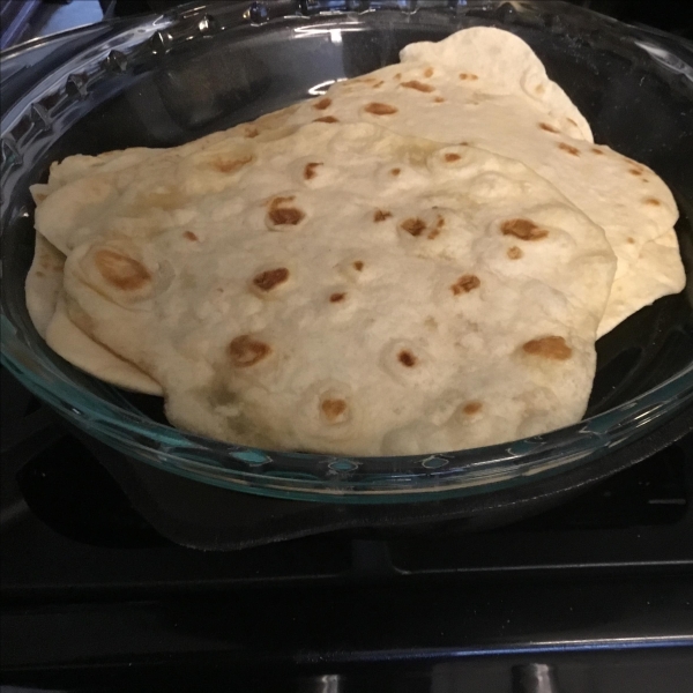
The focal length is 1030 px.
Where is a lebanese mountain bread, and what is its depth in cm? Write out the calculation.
Pixel: (343, 289)
Opposite edges: (66, 261), (597, 317)
Apparent size = √((597 - 66)² + (317 - 261)²) = 534 px
Real size ≈ 17.5 cm
Depth = focal length · real size / apparent size = 1030 · 17.5 / 534 = 33.8 cm
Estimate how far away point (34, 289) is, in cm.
34.4
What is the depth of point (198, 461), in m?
0.28
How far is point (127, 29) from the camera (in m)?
0.43
